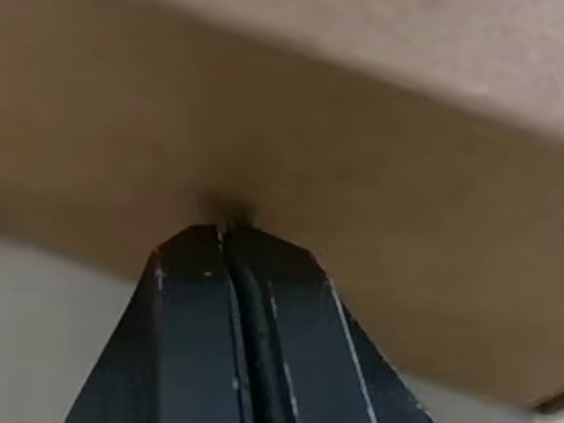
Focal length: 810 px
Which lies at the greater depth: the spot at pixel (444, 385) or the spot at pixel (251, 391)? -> The spot at pixel (444, 385) is more distant.
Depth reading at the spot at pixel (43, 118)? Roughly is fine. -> About 8 centimetres.
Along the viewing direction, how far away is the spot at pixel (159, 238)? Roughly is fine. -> Around 10 centimetres.
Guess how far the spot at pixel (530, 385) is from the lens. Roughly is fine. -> Its depth is about 12 centimetres.
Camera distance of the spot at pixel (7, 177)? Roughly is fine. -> Estimated at 10 centimetres.
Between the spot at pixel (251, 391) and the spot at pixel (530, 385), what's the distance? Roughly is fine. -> Roughly 6 centimetres.
